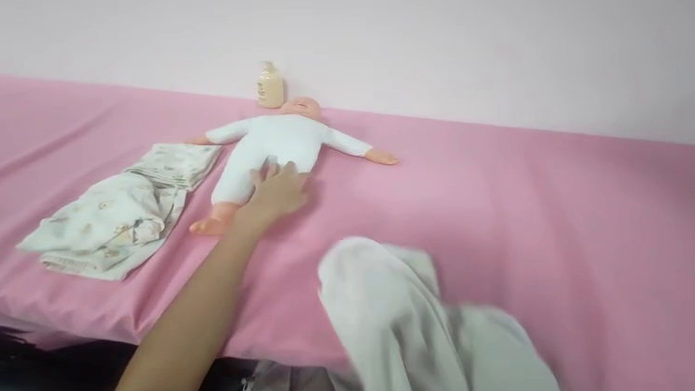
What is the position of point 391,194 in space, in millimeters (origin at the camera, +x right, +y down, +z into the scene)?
(81, -5, 550)

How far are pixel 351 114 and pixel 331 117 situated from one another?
0.209 feet

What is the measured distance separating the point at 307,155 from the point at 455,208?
29.5 centimetres

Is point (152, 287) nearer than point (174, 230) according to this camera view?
Yes

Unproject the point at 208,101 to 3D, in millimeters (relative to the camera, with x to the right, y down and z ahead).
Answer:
(-442, -394, 861)

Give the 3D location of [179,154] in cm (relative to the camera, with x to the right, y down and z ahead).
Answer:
(-33.1, -10.5, 55.1)

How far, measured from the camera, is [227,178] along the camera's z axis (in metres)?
0.47

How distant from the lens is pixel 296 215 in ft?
1.58

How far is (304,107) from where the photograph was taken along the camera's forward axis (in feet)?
2.12

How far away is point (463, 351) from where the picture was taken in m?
0.31

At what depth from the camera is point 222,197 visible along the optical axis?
448mm

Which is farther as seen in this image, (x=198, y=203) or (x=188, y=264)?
(x=198, y=203)

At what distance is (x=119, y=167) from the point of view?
54.2cm

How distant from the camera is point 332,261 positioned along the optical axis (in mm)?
380

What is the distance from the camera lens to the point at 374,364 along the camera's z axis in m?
0.28

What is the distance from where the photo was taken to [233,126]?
0.63 metres

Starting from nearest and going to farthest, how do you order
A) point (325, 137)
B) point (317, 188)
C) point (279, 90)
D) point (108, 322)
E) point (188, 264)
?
point (108, 322)
point (188, 264)
point (317, 188)
point (325, 137)
point (279, 90)

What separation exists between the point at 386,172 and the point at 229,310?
1.345ft

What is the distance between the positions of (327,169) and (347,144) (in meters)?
0.10

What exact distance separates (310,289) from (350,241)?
0.10m

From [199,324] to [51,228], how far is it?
0.812 ft

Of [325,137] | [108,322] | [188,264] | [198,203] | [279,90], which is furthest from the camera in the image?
[279,90]
